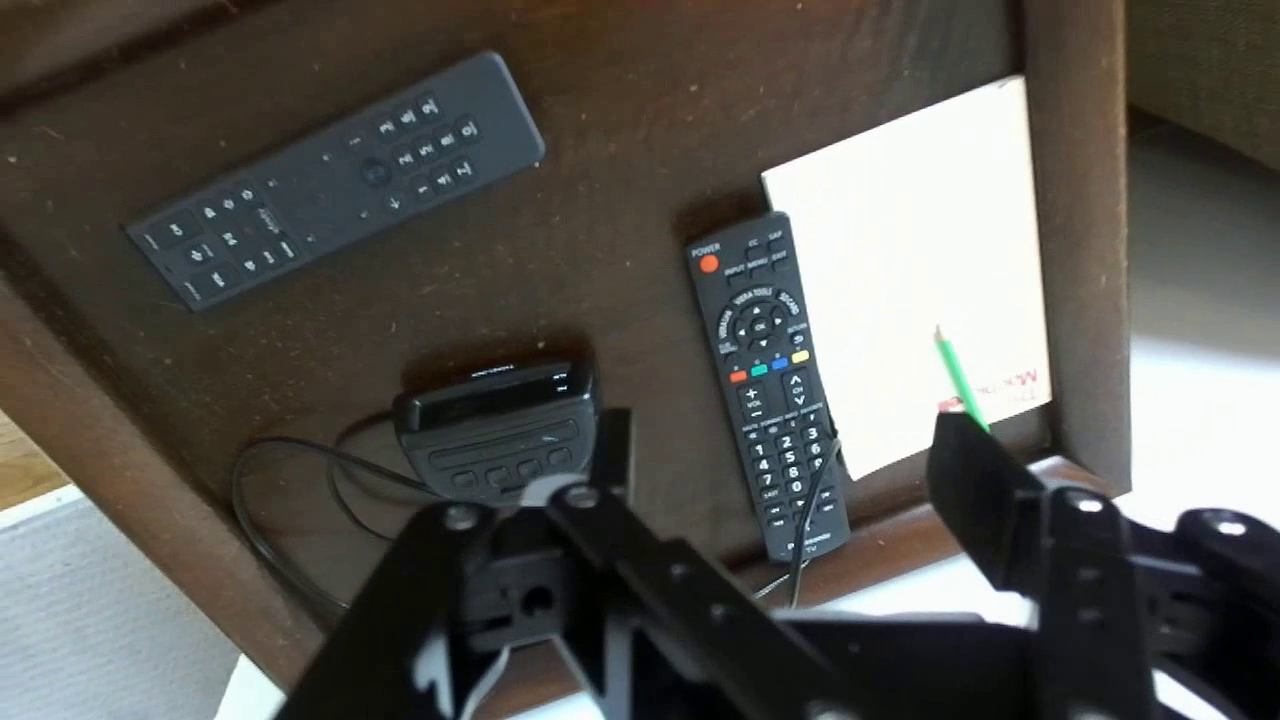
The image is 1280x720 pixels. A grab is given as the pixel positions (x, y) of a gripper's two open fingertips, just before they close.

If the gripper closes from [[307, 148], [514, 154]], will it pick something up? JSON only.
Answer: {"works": false, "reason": "too_narrow"}

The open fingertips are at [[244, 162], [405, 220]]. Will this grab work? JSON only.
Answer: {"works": false, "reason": "too_narrow"}

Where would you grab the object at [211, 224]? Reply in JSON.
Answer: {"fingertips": [[291, 108], [381, 257]]}

